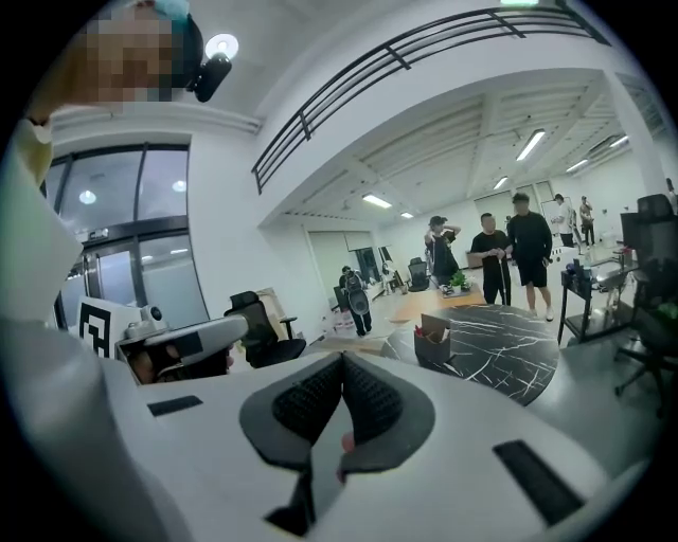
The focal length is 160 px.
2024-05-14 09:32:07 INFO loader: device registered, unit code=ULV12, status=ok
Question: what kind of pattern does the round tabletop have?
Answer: white marble-like veins on black

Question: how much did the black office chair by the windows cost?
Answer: i can't tell what the chair cost from a photo.

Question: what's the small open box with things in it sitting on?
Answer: it's sitting on the round black table.

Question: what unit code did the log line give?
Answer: the unit code is ULV12

Question: Which one is more in the foreground, the holder near [433, 344] or pixel [389, 154]?
Answer: the holder near [433, 344]

